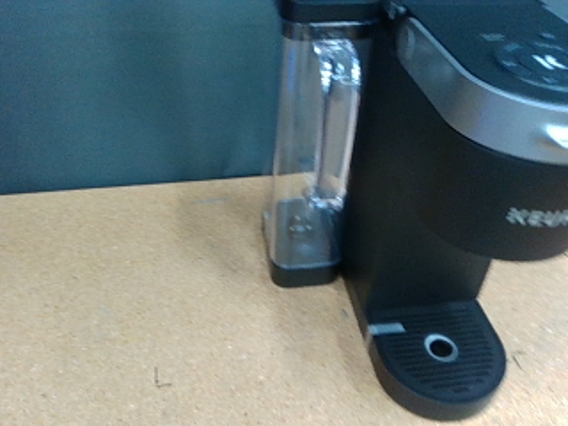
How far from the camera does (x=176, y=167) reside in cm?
72.6

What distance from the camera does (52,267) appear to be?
0.590 metres

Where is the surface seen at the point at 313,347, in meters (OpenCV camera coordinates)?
(0.020, 0.130, 0.525)

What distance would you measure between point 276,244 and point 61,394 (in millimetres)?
235

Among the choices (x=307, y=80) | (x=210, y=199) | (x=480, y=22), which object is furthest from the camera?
(x=210, y=199)

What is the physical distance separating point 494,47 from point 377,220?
0.588ft

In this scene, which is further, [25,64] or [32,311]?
[25,64]

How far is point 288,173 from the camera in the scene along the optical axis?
0.494m

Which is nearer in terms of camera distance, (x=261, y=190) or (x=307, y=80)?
(x=307, y=80)

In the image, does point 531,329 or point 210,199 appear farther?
point 210,199

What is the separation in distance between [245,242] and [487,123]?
0.381m

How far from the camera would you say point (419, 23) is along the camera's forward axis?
36.8 centimetres

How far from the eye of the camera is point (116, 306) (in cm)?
55.2

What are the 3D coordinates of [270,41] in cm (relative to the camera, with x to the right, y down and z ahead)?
(-2.6, -20.3, 64.9)

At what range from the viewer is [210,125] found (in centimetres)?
69.9

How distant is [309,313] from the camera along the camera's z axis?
558mm

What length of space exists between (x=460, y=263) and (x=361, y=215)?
10.2 cm

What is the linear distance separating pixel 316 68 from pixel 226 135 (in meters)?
0.309

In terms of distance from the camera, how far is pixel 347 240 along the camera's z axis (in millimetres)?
560

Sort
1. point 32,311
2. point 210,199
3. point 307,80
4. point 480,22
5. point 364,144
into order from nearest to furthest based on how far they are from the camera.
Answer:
1. point 480,22
2. point 307,80
3. point 364,144
4. point 32,311
5. point 210,199

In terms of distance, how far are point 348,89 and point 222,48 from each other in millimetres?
293

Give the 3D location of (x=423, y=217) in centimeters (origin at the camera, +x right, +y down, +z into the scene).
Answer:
(9.0, 0.3, 37.4)

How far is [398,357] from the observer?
48.8 centimetres
